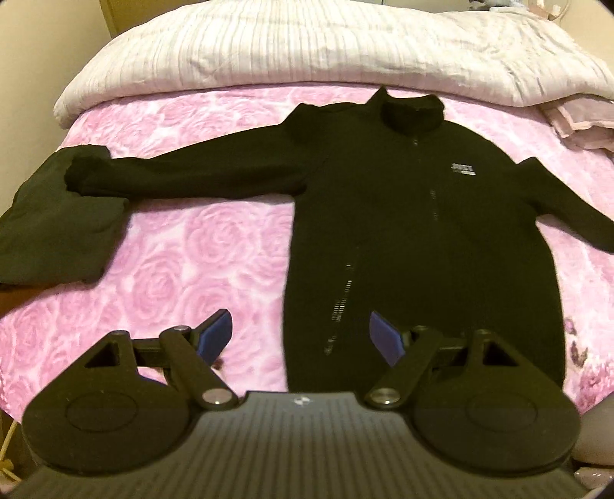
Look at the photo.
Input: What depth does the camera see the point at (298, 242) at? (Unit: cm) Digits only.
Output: 40.6
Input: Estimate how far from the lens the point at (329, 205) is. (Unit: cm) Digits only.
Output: 42.6
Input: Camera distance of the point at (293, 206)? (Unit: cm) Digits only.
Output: 44.2
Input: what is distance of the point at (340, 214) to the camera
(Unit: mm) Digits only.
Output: 418
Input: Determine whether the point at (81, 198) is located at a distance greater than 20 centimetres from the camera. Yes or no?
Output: Yes
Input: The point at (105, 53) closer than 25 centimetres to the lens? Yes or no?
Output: No
